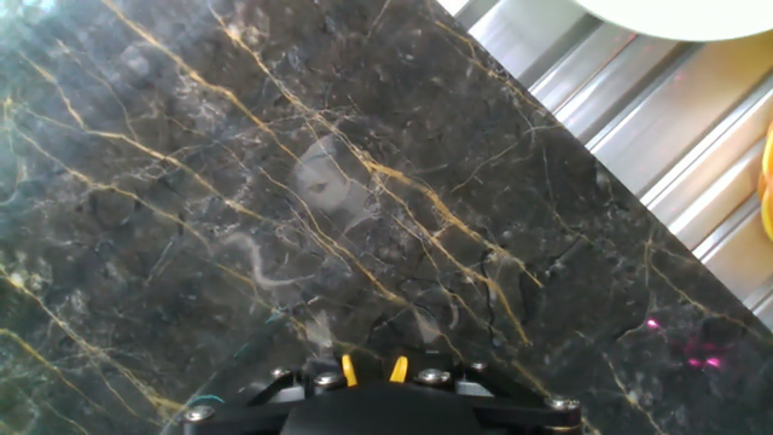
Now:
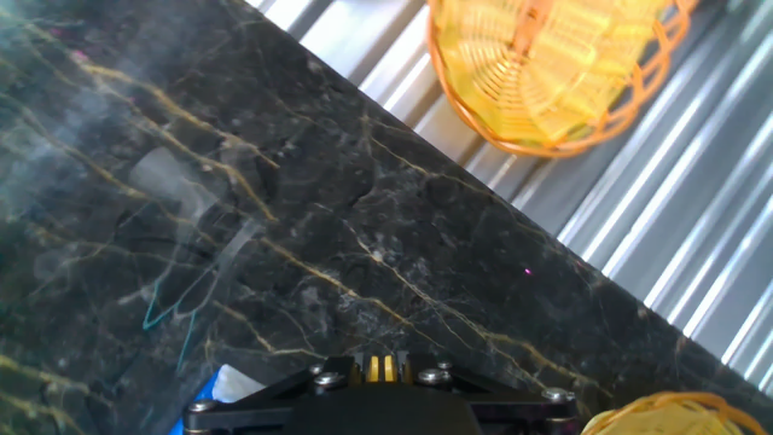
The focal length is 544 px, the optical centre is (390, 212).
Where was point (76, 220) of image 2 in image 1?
[334, 319]
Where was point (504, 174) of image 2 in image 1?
out of view
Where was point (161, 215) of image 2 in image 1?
[415, 324]
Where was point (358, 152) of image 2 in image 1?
[633, 280]
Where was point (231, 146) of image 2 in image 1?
[497, 259]
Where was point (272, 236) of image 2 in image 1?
[523, 360]
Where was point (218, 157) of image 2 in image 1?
[481, 270]
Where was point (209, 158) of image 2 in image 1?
[473, 270]
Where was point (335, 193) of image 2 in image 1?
[599, 323]
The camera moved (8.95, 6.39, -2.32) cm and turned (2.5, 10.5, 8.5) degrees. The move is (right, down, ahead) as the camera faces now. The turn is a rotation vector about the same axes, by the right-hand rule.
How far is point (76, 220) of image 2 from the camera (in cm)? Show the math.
Match in image 1: (334, 319)
Lens distortion: small
Without the rotation = (334, 319) rotated by (-2.5, -10.5, -8.5) degrees = (249, 363)
Parallax in x = 249 - 76 = 173 px
Pixels from centre = 249 - 390 = -141 px
Depth = (focal length * move right - pixels from centre * move ahead) / parallax = (544 * 8.95 - (-141) * (-2.32)) / 173 = (4868.8 - 327.12) / 173 = 4541.68 / 173 = 26.3 cm
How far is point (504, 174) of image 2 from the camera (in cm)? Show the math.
Match in image 1: out of view, so can't triangulate
Depth ~ 32.9 cm
